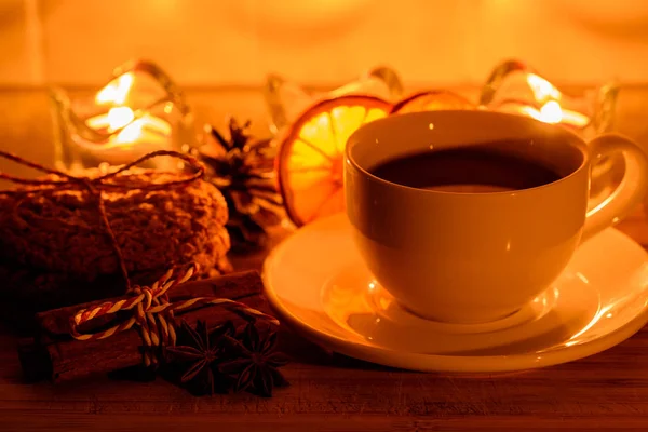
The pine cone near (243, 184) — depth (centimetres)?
56.5
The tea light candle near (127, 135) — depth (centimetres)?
58.1
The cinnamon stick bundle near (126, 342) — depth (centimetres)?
45.3
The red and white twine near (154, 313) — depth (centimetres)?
45.5
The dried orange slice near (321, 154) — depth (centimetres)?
54.8
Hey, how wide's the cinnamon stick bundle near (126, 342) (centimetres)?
2.4
